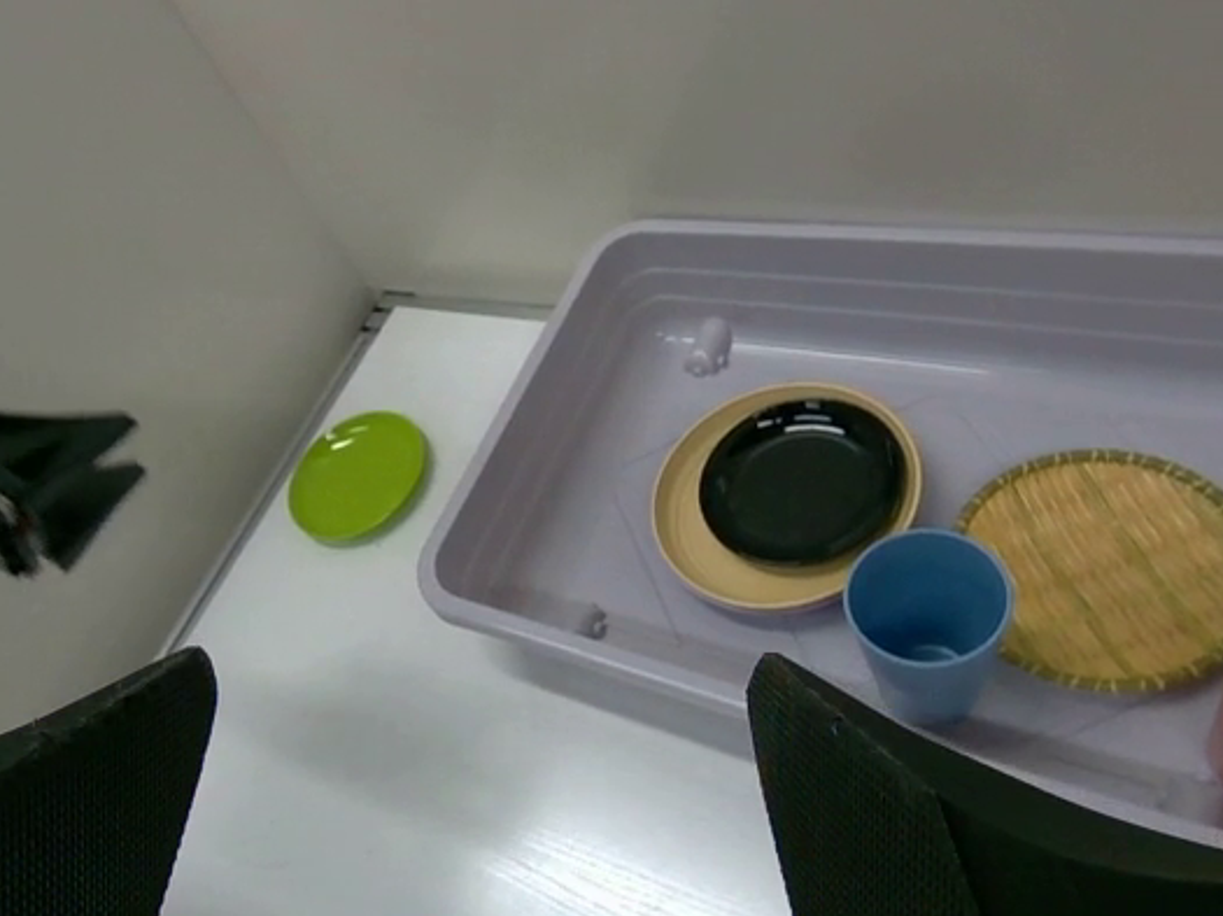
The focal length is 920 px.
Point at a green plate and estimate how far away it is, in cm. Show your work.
Pixel: (359, 474)
Endpoints: (304, 533), (413, 424)
Apparent span = √((413 − 304)² + (533 − 424)²) = 154 px
Actual span ≈ 15.1 cm
Depth = focal length × actual span ÷ apparent span = 920 × 15.1 ÷ 154 = 90.2 cm
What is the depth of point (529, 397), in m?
0.742
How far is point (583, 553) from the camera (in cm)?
76.7
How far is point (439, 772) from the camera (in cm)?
71.9
